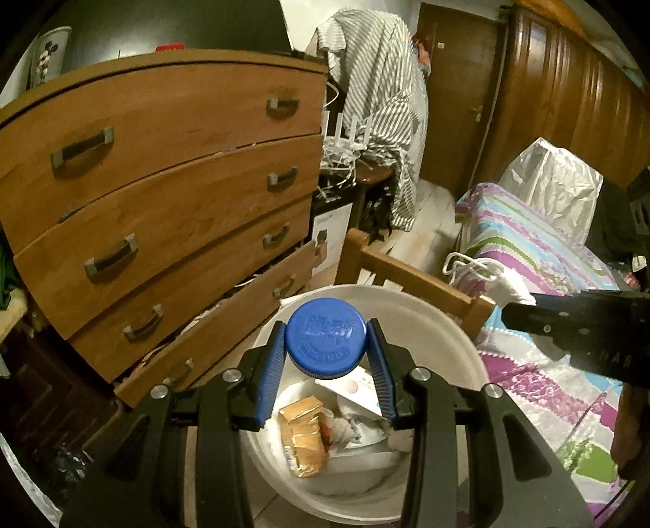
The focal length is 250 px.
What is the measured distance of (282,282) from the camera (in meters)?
0.839

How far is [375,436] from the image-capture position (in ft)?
1.006

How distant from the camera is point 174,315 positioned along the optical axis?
0.498 metres

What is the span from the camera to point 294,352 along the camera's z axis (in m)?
0.104

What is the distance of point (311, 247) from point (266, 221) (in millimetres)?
279

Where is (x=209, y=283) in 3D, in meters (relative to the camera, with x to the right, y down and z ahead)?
(-0.290, 0.033, 0.565)

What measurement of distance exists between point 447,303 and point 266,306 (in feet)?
2.024

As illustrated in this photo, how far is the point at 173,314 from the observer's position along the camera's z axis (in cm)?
49.4

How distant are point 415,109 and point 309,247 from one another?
106.0 centimetres

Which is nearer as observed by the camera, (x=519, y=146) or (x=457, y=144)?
(x=519, y=146)

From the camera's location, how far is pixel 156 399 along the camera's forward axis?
0.057m

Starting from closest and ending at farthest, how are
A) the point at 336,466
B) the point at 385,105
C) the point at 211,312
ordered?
1. the point at 336,466
2. the point at 211,312
3. the point at 385,105

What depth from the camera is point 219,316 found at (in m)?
0.622

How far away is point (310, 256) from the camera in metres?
0.935

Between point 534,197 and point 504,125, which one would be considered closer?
point 534,197

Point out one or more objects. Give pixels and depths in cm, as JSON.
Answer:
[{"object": "wooden dresser", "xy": [163, 182], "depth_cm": 33.9}, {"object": "yellowish wrapper", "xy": [303, 437], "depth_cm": 26.3}, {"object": "blue bottle cap", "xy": [325, 338], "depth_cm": 10.8}, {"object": "white bin", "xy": [439, 325], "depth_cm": 27.3}, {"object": "striped garment", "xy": [377, 101], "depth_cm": 104.1}, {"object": "white carton", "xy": [353, 388], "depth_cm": 31.6}]

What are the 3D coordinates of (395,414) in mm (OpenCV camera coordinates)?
(19, 41, 61)

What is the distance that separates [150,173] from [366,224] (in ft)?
3.221
